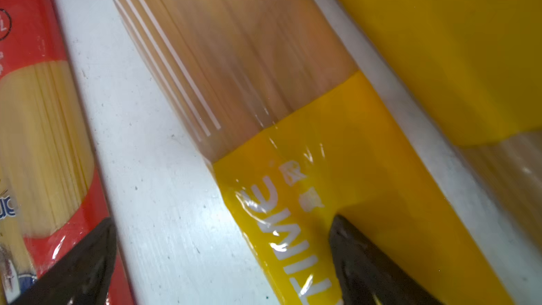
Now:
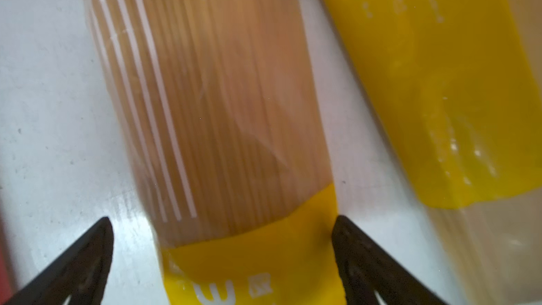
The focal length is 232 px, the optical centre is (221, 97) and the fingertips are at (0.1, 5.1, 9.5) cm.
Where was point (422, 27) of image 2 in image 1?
out of view
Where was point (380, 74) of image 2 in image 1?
out of view
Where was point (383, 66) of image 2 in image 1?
out of view
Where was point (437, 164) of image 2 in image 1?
[454, 93]
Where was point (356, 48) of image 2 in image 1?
out of view
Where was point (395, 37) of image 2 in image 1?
out of view
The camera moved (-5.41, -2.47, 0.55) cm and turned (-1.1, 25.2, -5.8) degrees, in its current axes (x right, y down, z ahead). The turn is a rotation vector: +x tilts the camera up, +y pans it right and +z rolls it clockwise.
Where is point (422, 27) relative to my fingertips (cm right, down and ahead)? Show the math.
Same point in image 1: out of view, so can't triangulate
Estimated depth ≈ 8.8 cm
Right of the camera = (x - centre x) * depth / focal length = (422 - 221) * 8.8 / 232 = 7.6 cm
Down from the camera = (y - centre y) * depth / focal length = (27 - 97) * 8.8 / 232 = -2.7 cm
From the fingertips = (right, down, depth) - fingertips = (7.6, -2.7, 8.8) - (0.1, 5.1, 9.5) = (7.5, -7.8, -0.7) cm
Would closing now pinch that exact spot? no
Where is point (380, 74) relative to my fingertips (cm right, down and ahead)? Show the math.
Same point in image 1: out of view, so can't triangulate
Estimated depth ≈ 9.7 cm
Right of the camera = (x - centre x) * depth / focal length = (380 - 221) * 9.7 / 232 = 6.6 cm
Down from the camera = (y - centre y) * depth / focal length = (74 - 97) * 9.7 / 232 = -1.0 cm
From the fingertips = (right, down, depth) - fingertips = (6.6, -1.0, 9.7) - (0.1, 5.1, 9.5) = (6.5, -6.1, 0.2) cm
Would closing now pinch that exact spot? no
